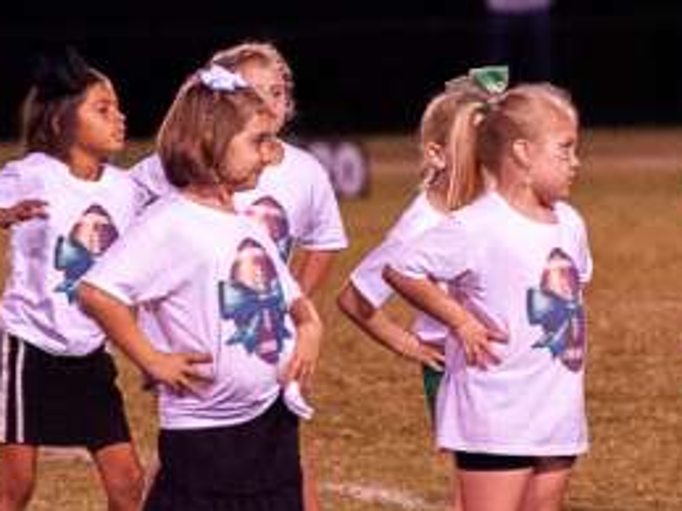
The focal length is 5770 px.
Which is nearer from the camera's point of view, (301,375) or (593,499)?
(301,375)

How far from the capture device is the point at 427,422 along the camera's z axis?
69.4 feet

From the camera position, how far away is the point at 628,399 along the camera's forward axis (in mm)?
21911

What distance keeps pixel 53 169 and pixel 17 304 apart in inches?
13.6

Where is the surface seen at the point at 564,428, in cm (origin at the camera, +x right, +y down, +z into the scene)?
(47, 36, 1217)

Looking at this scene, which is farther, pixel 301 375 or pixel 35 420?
pixel 35 420

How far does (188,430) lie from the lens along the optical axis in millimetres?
11426

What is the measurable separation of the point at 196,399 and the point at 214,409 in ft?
0.14

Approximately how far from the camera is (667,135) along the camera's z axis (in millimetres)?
48662

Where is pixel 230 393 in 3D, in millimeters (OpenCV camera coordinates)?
(-218, 272, 11372)

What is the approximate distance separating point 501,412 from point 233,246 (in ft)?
3.09

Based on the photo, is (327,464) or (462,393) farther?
(327,464)

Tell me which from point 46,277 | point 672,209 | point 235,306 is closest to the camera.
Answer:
point 235,306

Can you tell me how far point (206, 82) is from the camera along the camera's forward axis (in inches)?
450

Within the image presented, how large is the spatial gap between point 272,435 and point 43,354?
261 cm

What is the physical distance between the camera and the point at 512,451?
12.1m

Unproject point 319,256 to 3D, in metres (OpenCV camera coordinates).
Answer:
(-0.06, 0.00, 15.15)

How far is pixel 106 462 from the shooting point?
14.3m

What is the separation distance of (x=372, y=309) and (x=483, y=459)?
0.56m

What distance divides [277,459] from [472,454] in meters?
0.80

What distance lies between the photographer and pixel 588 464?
1931 centimetres

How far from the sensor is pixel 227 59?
14.2 metres

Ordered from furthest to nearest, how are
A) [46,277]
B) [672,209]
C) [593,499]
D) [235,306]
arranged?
[672,209], [593,499], [46,277], [235,306]
